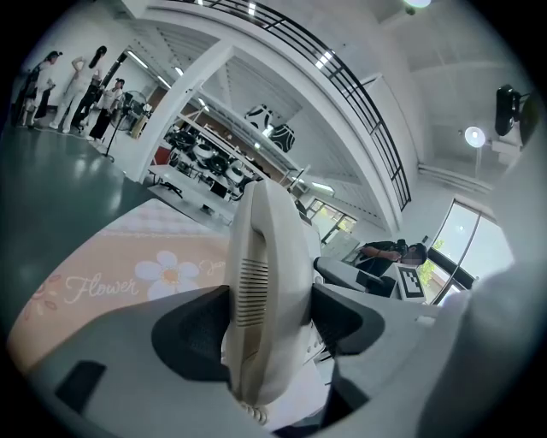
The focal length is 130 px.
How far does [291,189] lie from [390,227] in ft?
9.635

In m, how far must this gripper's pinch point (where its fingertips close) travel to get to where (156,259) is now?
0.367

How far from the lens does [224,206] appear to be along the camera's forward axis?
2035mm

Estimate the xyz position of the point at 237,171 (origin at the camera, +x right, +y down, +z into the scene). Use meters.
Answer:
(-0.497, -0.709, 1.778)

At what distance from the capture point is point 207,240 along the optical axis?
20.02 inches

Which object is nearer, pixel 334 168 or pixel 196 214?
pixel 196 214

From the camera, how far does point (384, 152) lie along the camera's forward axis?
204.5 centimetres

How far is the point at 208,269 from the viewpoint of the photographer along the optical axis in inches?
15.39

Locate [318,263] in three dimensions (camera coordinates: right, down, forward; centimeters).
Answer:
(6.4, 5.9, 16.7)

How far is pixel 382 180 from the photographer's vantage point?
201.0cm

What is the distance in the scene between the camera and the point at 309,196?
17.988 ft

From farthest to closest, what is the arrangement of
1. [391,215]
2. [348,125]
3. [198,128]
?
[391,215] → [348,125] → [198,128]

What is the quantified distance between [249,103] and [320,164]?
2615 mm

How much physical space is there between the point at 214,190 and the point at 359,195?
3.690 meters

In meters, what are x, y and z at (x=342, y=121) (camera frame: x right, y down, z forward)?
(1.052, -1.476, 1.499)

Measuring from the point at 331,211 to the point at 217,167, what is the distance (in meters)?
4.643

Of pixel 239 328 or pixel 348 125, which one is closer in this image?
pixel 239 328

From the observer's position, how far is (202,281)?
336 mm

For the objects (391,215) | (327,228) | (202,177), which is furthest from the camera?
(327,228)

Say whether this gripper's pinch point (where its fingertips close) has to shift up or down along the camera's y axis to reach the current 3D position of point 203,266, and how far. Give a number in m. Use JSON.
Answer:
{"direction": "down", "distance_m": 0.100}

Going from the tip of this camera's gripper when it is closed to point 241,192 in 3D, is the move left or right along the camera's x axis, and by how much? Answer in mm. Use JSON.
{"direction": "left", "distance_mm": 434}

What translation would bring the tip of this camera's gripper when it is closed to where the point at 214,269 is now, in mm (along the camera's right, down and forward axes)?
(-204, 116, 295)

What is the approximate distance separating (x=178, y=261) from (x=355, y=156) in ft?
8.087

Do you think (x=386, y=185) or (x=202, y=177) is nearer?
(x=386, y=185)

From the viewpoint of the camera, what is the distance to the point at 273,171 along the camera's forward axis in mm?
6490

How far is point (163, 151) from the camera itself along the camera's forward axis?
1.530m

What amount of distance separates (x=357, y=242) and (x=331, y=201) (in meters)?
2.349
